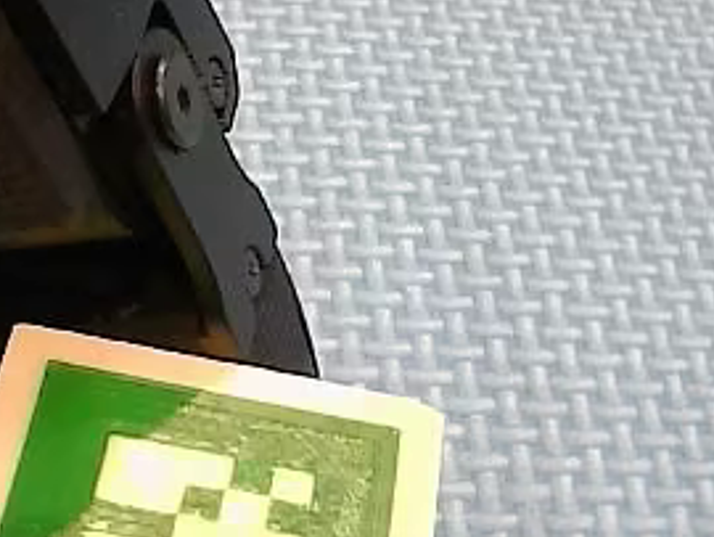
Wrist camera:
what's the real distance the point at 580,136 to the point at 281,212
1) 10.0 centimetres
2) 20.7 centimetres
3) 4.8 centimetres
3
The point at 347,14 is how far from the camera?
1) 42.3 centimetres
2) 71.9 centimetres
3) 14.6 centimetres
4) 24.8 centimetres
4
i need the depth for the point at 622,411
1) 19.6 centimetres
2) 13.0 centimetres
1
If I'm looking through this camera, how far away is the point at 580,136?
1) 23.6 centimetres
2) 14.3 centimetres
1
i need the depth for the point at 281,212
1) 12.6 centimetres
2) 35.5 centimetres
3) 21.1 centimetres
3
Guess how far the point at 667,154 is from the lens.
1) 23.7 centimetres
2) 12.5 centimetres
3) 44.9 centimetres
1
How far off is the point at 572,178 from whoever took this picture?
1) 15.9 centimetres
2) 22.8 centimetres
2
